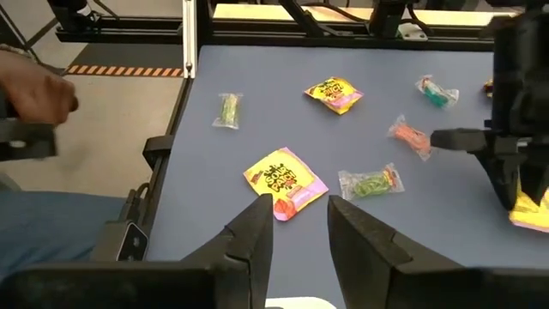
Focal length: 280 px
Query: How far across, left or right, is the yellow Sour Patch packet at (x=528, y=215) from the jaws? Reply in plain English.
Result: The lateral move that lines the hand up with the yellow Sour Patch packet at (x=528, y=215) is 27.9 cm to the right.
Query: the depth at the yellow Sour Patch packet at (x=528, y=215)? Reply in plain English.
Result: The picture puts the yellow Sour Patch packet at (x=528, y=215) at a depth of 31.7 cm.
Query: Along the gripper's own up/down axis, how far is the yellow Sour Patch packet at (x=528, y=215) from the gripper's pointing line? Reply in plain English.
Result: In the wrist view, the vertical jog that puts the tool tip in line with the yellow Sour Patch packet at (x=528, y=215) is 12.0 cm down.
